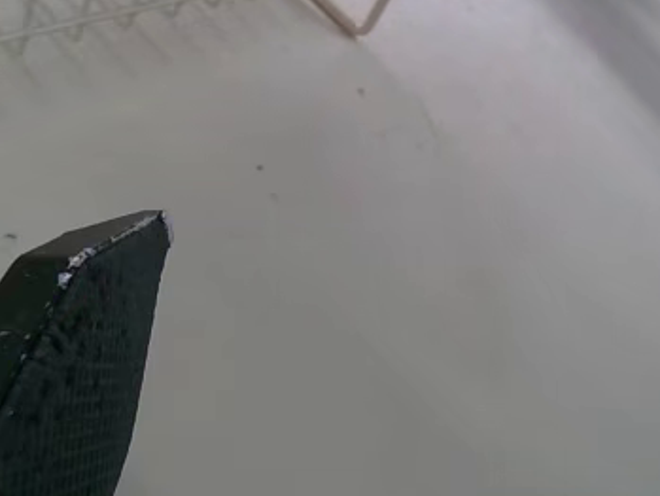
Q1. The spot at pixel (86, 288) is how far from the camera? (in millimetres) Roughly is fine. Answer in JSON.
A1. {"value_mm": 75}

Q2. The spot at pixel (331, 218) is how far from the camera? (in millimetres) Roughly is fine. Answer in JSON.
A2. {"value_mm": 207}

Q3. The spot at pixel (566, 442) is how far from the camera? (in millimetres) Roughly is fine. Answer in JSON.
A3. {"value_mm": 200}

Q4. The spot at pixel (458, 146) is how far from the camera? (in millimetres) Roughly is fine. Answer in JSON.
A4. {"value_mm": 254}

Q5. The spot at pixel (80, 362) is how far from the camera? (in millimetres) Roughly is fine. Answer in JSON.
A5. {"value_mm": 75}

Q6. The spot at pixel (38, 150) is how far from the camera? (in millimetres) Roughly is fine. Answer in JSON.
A6. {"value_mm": 177}

Q7. Please verify whether the lens is less than 300 mm from the spot at pixel (305, 307). Answer in JSON.
A7. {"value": true}

Q8. I need the actual distance from the spot at pixel (566, 442) to the spot at pixel (331, 218), not the on-screen one. (in millimetres) Roughly is fine. Answer in JSON.
A8. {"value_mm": 86}

